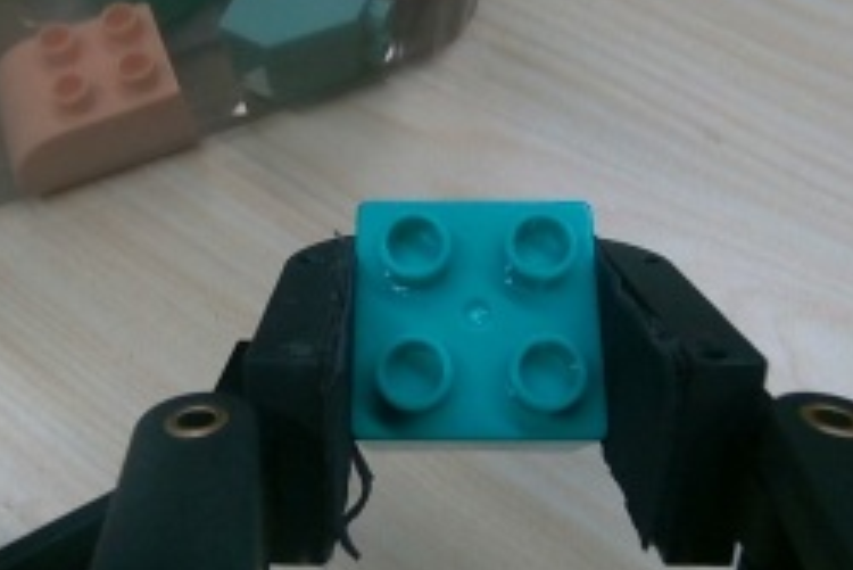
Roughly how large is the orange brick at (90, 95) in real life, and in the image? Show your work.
True span ≈ 4.5 cm
Edge pixels: (2, 125), (170, 68)
Span in pixels = √((170 − 2)² + (125 − 68)²) = 177 px
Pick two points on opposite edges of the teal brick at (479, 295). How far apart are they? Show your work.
True span ≈ 3.1 cm
Edge pixels: (479, 203), (479, 438)
Span in pixels = 438 − 203 = 235 px
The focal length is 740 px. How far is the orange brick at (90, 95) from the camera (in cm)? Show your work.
Depth = focal length × true span ÷ span in pixels = 740 × 4.5 ÷ 177 = 18.8 cm
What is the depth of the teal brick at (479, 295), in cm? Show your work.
Depth = focal length × true span ÷ span in pixels = 740 × 3.1 ÷ 235 = 9.8 cm
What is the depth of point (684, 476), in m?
0.074
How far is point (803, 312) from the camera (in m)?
0.182
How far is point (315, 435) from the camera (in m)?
0.073
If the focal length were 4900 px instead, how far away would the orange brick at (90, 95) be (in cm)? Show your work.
Depth = focal length × true span ÷ span in pixels = 4900 × 4.5 ÷ 177 = 124.6 cm
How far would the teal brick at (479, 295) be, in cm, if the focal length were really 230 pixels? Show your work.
Depth = focal length × true span ÷ span in pixels = 230 × 3.1 ÷ 235 = 3.0 cm
